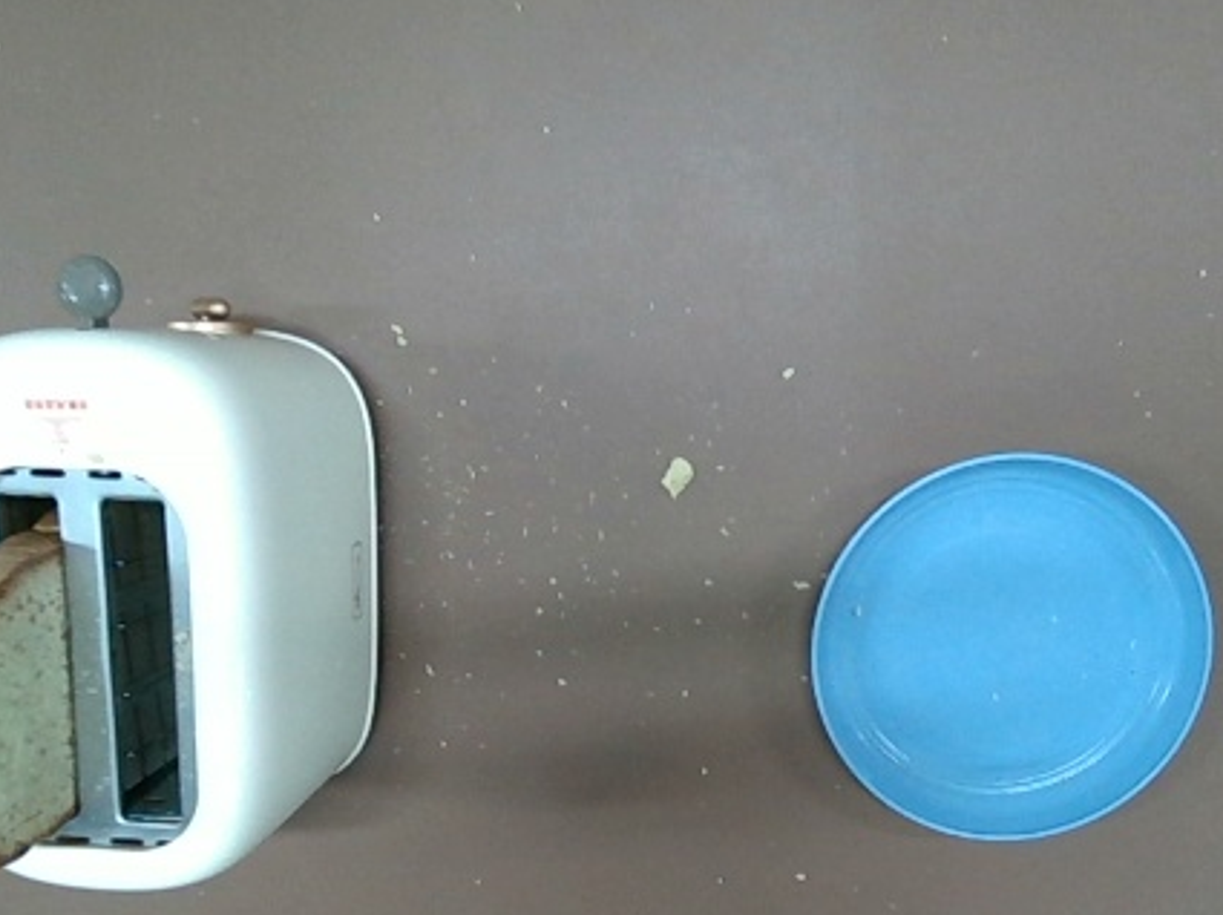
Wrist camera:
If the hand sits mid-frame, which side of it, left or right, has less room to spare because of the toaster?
Left.
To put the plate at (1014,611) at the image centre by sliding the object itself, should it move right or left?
Left.
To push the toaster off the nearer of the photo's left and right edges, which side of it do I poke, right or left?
Right.
